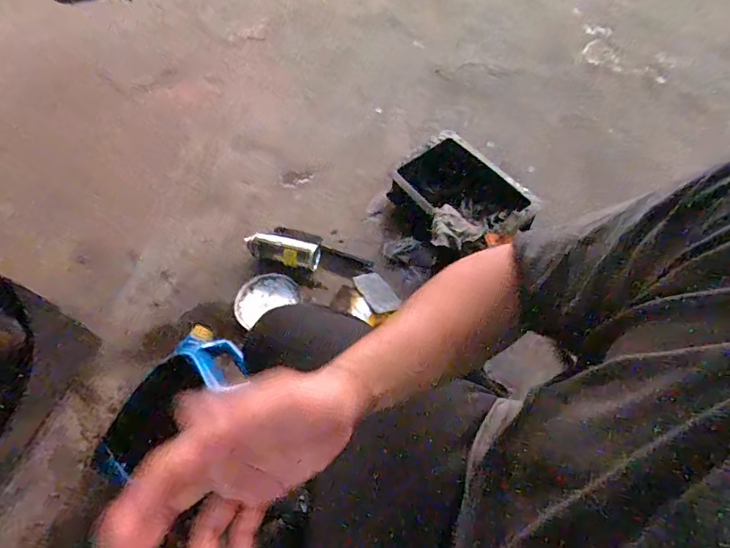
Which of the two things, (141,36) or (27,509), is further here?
(141,36)

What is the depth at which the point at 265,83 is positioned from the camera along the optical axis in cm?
154.5

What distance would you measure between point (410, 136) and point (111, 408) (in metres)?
1.097

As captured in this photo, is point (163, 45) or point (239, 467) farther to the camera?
point (163, 45)

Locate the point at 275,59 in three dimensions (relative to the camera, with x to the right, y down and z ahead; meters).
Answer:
(-0.308, -0.735, 1.501)

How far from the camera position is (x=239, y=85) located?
1591 millimetres

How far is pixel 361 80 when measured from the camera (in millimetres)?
1339

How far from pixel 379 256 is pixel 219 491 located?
32.05 inches

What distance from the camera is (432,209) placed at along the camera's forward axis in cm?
105.0

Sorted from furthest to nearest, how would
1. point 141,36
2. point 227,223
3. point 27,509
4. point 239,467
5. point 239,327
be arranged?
point 141,36 → point 227,223 → point 239,327 → point 27,509 → point 239,467

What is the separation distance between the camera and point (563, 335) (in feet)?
1.089

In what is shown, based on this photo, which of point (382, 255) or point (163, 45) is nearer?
point (382, 255)

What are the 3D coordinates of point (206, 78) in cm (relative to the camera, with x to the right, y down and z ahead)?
(-57.6, -71.2, 159.0)

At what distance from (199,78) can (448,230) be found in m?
1.183

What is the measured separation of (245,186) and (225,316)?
44.5cm

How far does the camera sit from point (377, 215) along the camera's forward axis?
110.1cm

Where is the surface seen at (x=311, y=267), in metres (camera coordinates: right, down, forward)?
(-0.127, -0.016, 1.033)

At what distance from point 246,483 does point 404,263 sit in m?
0.809

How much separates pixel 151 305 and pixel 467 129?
3.416 feet

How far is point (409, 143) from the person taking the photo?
56.11 inches

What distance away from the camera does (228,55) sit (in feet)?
5.023

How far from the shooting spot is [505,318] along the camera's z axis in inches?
14.26

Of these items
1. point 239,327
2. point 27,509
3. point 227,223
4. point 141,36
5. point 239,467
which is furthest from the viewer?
point 141,36
